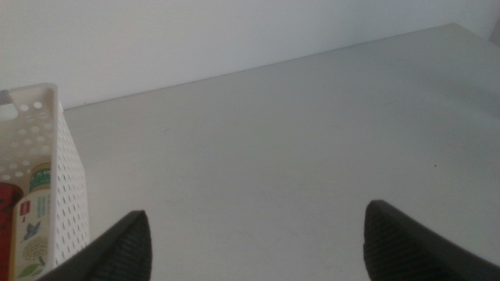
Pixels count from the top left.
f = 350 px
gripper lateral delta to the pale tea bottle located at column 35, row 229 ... left: 226 mm
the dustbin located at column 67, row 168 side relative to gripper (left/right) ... left
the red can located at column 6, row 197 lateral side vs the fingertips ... left
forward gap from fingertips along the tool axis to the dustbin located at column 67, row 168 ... 248 mm
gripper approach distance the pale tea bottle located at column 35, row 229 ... 210 mm
